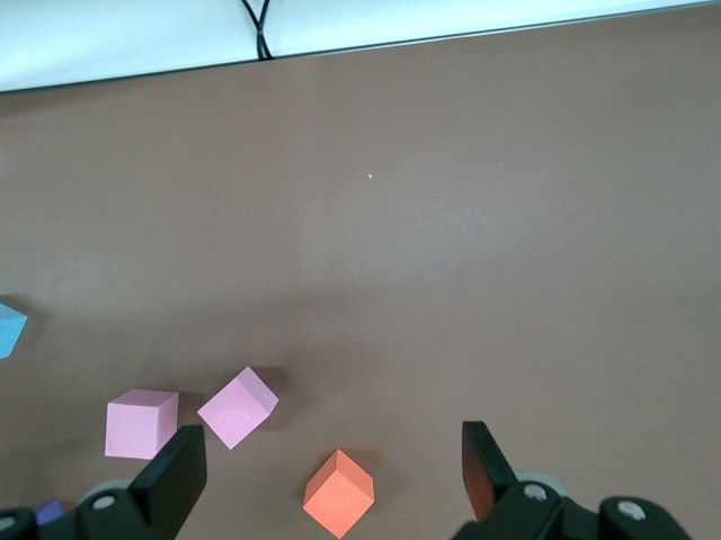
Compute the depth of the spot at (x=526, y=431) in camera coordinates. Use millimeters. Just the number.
561

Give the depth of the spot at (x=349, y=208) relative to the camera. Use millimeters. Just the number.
556

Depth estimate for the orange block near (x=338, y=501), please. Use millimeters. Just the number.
505

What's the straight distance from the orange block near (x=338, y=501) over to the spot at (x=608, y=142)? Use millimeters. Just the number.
554

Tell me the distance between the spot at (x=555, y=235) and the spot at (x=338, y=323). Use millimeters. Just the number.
300

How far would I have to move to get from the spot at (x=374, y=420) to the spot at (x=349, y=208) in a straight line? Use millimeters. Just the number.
274

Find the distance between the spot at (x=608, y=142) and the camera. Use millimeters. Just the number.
551

